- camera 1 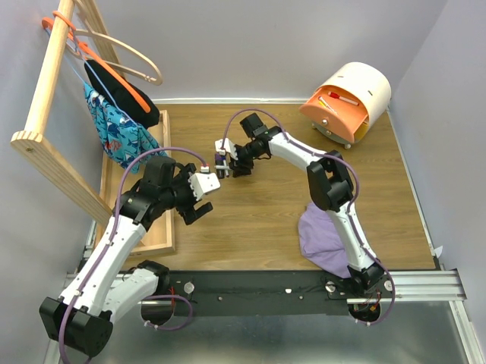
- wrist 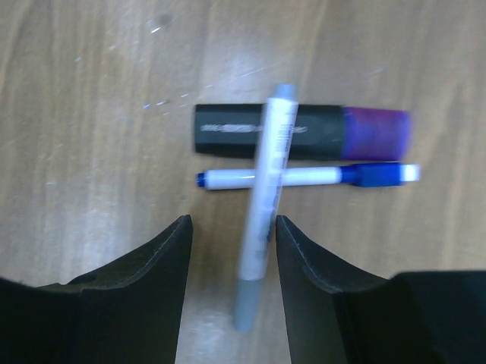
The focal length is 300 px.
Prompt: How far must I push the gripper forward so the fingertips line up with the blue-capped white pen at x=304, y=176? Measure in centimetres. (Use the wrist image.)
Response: About 1.8 cm, forward only.

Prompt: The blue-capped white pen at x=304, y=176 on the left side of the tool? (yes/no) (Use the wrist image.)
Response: no

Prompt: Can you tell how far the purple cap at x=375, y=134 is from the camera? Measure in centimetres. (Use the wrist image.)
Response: It's roughly 14.6 cm from the lens.

